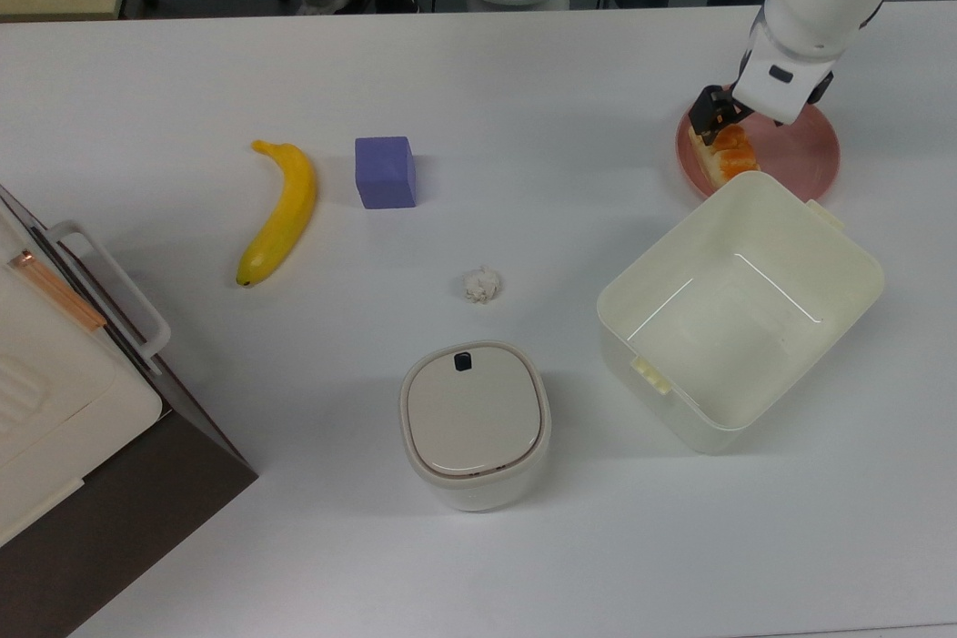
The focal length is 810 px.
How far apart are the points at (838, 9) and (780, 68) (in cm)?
10.2
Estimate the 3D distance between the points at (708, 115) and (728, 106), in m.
0.04
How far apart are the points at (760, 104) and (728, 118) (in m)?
0.14
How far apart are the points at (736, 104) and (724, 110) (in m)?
0.03
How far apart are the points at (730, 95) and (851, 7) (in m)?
0.20
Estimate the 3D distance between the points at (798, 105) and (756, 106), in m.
0.04
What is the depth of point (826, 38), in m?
0.70
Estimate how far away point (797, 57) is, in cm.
73.1
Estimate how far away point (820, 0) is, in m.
0.66
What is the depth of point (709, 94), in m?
0.84
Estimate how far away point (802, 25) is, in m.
0.69
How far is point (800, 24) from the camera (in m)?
0.69
